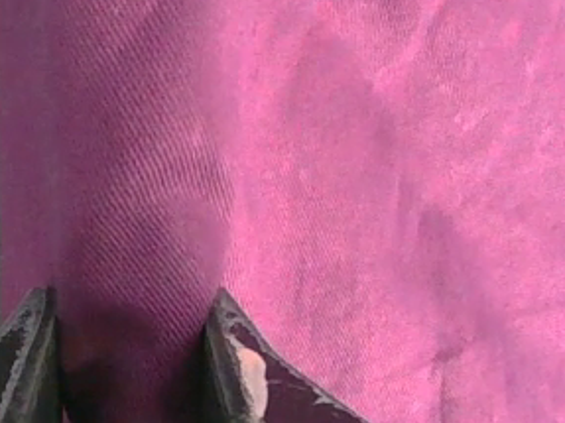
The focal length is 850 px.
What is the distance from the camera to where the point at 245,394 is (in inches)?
3.79

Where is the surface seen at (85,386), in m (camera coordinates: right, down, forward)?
(-0.031, 0.027, 0.129)

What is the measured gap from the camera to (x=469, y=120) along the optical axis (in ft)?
0.718

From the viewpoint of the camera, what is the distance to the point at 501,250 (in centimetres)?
23.7

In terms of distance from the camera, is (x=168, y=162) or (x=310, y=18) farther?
(x=310, y=18)

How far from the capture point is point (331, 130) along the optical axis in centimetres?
19.3

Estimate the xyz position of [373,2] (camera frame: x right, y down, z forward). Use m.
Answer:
(0.019, -0.046, 0.192)

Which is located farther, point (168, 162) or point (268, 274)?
point (268, 274)

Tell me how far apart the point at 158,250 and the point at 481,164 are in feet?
0.389

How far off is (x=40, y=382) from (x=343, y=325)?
0.386 ft

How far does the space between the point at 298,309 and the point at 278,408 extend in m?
0.107

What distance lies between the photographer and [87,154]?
12.5cm

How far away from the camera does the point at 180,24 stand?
13.0 cm

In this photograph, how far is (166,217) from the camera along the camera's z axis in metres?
0.129

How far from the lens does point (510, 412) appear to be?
0.832ft

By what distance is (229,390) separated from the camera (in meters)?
0.099

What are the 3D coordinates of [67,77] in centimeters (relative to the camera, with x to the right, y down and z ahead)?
(-3.2, -2.0, 12.4)

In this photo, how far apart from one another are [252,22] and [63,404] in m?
0.080

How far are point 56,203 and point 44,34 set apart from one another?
0.026 m

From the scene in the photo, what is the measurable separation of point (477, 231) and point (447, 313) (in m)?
0.023
